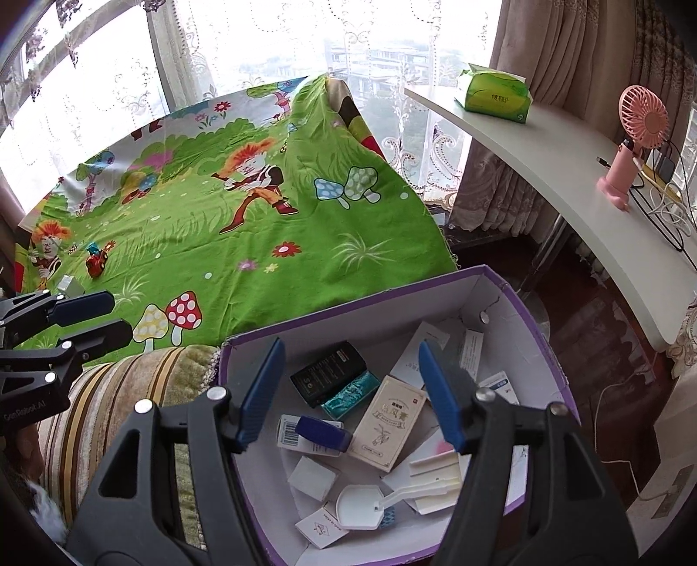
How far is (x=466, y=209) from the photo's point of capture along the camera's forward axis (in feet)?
3.13

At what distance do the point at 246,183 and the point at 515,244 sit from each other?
3.664 ft

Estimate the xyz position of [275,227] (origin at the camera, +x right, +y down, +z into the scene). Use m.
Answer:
(-0.102, -0.057, 0.343)

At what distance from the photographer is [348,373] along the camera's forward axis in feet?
0.93

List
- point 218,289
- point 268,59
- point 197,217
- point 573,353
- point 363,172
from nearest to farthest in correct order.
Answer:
point 218,289 < point 363,172 < point 197,217 < point 268,59 < point 573,353

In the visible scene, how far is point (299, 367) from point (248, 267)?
5.33 inches

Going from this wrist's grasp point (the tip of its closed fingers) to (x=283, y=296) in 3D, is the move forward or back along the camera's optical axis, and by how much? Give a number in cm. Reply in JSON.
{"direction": "forward", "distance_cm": 14.0}

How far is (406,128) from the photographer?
0.69m

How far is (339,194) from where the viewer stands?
354 mm

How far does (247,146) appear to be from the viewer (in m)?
0.49

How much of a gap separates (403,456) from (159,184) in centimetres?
68.3

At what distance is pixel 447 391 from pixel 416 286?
0.19 meters

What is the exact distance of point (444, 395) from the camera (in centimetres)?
8.1

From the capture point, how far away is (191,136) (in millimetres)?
506

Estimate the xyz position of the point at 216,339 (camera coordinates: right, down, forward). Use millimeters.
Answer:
(-141, 70, 245)

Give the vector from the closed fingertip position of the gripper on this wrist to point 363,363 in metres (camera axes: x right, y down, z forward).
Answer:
(0.010, 0.068, 0.162)

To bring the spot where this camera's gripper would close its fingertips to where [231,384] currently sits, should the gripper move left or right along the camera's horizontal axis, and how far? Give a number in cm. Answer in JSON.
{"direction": "left", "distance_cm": 4.3}

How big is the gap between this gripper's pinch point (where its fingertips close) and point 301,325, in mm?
138

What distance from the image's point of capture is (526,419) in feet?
0.21

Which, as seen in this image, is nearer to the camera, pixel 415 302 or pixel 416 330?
pixel 415 302

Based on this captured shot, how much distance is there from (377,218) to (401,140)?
1.705 ft

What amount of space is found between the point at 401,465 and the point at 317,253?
256 mm

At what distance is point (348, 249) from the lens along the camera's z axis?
294 mm

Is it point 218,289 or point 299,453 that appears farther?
point 218,289

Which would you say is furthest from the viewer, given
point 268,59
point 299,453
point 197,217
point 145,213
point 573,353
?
point 573,353

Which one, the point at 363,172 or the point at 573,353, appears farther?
the point at 573,353

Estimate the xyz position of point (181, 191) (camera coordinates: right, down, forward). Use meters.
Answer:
(-0.348, -0.161, 0.445)
